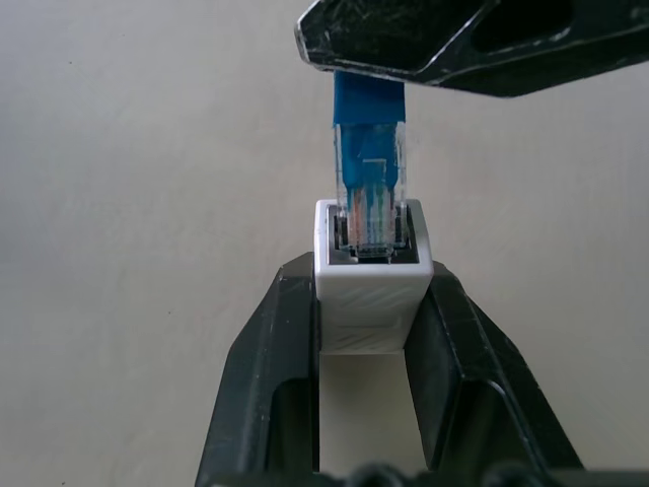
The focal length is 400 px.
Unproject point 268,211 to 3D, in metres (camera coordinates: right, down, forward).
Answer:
(-0.016, -0.010, 0.115)

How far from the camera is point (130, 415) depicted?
0.091 metres

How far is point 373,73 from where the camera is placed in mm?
64

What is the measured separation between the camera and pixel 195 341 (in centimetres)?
9.8

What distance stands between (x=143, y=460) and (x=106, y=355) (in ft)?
0.084

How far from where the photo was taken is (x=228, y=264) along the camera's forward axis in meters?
0.107

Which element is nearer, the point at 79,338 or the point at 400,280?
the point at 400,280

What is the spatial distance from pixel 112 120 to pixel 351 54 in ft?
0.313

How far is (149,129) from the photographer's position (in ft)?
0.407

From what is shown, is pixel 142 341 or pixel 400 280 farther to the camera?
pixel 142 341

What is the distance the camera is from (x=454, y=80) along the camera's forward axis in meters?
0.061

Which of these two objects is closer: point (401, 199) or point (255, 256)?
point (401, 199)

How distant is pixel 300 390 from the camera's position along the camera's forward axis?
0.061 m

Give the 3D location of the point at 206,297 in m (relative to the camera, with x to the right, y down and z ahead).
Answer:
(-0.031, 0.013, 0.103)

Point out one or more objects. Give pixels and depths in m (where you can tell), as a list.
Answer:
- clear plug [371, 203]
- white coupler [371, 283]: 0.072 m

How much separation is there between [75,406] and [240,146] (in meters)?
0.081

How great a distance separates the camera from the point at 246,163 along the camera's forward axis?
4.76 inches

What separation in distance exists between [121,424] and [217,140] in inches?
3.23
